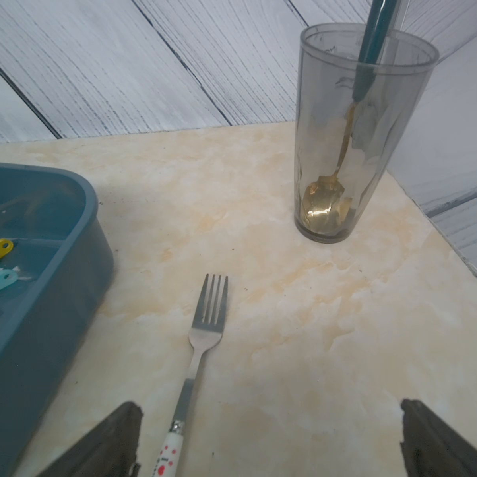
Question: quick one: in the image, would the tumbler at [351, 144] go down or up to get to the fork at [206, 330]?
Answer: down

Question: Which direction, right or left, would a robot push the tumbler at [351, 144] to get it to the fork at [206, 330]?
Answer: left

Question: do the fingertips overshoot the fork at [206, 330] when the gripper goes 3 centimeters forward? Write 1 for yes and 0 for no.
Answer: 0

